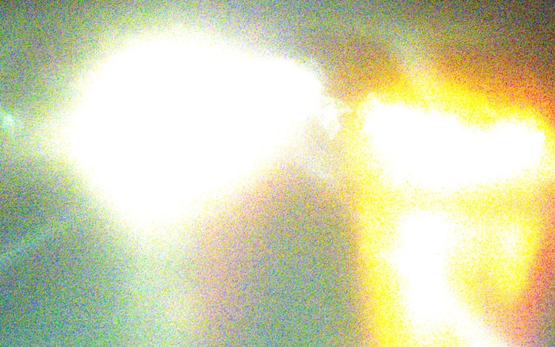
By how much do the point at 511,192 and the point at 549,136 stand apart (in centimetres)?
99

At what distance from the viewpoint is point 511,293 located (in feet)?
81.3

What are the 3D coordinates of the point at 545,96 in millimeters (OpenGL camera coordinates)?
(3921, 1117, -24780)

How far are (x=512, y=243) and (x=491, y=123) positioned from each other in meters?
1.76

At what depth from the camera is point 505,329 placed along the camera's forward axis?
11.2m

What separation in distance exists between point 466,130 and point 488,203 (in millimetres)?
1120

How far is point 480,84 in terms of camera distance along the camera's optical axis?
976 inches

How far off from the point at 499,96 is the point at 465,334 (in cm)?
1413

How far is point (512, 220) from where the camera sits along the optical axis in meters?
24.9

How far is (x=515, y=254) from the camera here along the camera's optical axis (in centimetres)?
2477

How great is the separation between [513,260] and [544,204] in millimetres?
934

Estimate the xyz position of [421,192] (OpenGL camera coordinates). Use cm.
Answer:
(211, -27, -2493)

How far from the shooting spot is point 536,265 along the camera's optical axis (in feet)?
81.6

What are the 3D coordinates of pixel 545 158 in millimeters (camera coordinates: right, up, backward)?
(3934, 218, -24903)

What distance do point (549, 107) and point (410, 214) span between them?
2556 mm

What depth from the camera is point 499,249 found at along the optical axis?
24.8 meters

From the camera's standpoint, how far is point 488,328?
1127 centimetres

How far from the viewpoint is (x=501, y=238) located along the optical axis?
81.5ft
